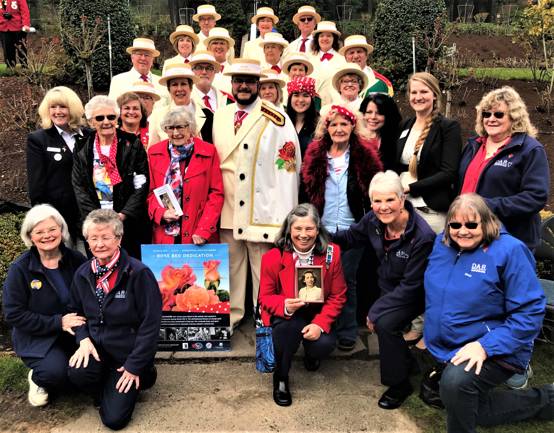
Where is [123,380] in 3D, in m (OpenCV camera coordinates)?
(-1.10, 1.18, 3.49)

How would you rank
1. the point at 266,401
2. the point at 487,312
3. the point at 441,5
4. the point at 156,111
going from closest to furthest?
the point at 487,312, the point at 266,401, the point at 156,111, the point at 441,5

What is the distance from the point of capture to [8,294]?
369 cm

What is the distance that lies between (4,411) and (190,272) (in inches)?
70.0

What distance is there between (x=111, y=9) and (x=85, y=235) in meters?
8.54

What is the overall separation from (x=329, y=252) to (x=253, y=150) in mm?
1223

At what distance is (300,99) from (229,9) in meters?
12.2

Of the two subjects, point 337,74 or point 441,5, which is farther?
point 441,5

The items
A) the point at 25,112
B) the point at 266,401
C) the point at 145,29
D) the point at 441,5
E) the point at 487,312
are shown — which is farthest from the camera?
the point at 145,29

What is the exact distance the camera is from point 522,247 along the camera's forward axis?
3.23 m

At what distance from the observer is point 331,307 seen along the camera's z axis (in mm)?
3947

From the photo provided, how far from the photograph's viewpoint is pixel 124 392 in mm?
3512

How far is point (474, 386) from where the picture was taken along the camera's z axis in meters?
3.12

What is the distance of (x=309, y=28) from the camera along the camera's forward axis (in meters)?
7.52

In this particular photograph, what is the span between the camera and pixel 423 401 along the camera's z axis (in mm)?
3734

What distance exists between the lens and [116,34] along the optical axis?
34.8 feet

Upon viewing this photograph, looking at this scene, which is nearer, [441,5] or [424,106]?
[424,106]

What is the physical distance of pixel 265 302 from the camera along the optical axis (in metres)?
3.90

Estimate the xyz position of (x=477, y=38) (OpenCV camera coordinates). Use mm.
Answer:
(7623, -6756, 18469)

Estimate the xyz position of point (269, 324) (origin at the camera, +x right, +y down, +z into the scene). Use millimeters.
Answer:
(-56, 865, 3881)

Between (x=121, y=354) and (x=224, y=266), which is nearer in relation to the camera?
(x=121, y=354)

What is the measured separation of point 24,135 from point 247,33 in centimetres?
909

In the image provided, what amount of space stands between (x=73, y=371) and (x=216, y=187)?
6.32 feet
